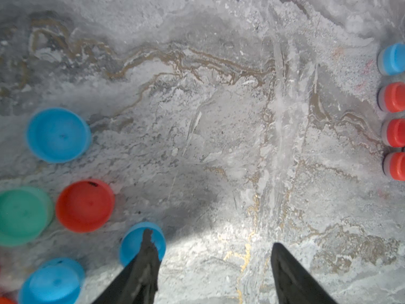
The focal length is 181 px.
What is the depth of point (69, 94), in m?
0.099
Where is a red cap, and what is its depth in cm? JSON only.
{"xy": [85, 205], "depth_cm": 10.1}
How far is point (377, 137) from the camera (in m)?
0.175
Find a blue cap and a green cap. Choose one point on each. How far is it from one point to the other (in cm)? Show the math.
Blue cap: at (58, 135), depth ≈ 9.4 cm
Green cap: at (15, 216), depth ≈ 9.1 cm
Difference across the image ≈ 4.2 cm
Depth difference = 9.4 - 9.1 = 0.3 cm
Straight-line distance = √(difference across the image² + depth difference²) = √(4.2² + 0.3²) = 4.2 cm
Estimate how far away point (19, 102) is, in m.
0.092
